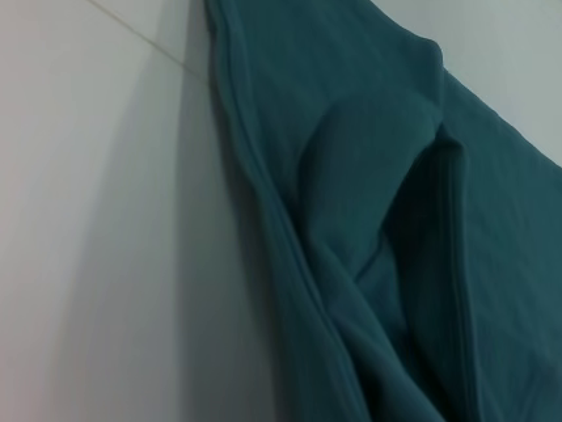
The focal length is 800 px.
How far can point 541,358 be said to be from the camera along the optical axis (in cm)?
42.3

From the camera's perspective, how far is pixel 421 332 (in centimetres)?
34.0

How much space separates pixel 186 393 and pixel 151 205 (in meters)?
0.07

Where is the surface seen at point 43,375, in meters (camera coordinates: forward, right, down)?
(0.213, -0.061, 0.043)

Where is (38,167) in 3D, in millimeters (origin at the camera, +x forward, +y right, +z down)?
(246, -73, -13)

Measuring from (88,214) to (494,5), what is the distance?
588 millimetres

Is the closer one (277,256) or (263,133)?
(277,256)

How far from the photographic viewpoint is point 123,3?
1.046 ft

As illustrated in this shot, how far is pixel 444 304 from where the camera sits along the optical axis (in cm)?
34.4

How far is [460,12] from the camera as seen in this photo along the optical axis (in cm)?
65.1

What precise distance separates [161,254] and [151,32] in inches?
4.15

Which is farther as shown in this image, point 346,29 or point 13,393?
point 346,29

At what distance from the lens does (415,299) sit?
34.6 cm

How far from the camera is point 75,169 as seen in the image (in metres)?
0.26

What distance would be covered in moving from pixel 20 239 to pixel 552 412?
0.936 feet

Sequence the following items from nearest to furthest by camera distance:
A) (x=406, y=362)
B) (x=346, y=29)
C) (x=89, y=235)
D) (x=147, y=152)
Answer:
(x=89, y=235), (x=147, y=152), (x=406, y=362), (x=346, y=29)

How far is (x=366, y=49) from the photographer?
0.47 metres

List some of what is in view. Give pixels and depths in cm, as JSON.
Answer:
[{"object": "shirt", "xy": [427, 258], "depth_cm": 35.3}, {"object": "table", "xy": [36, 193], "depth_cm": 24.0}]
